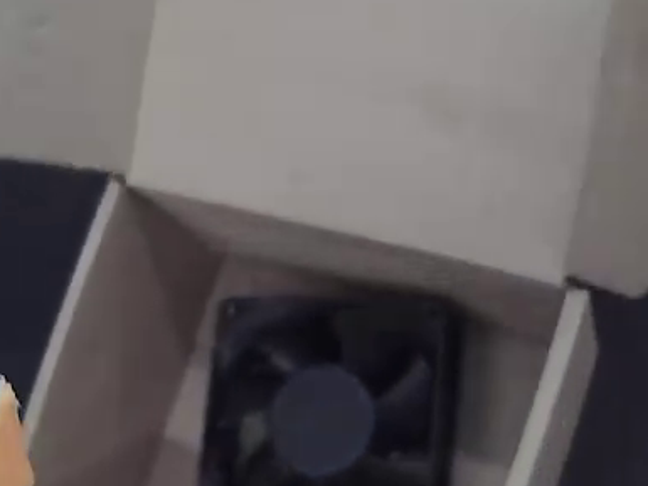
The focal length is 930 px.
What's the camera's distance to point <122, 121>? Round it.
~32 centimeters
Which is nearest the camera out of point <578, 411> and point <355, 0>?
Point <355, 0>
What's farther from the viewpoint: point <384, 167> or point <606, 169>?
Point <384, 167>
Is point <169, 106> more in the foreground than point <159, 463>?
Yes
Could you tell me how far apart point <606, 169> and point <169, 106> really are? Round it.
~15 centimeters
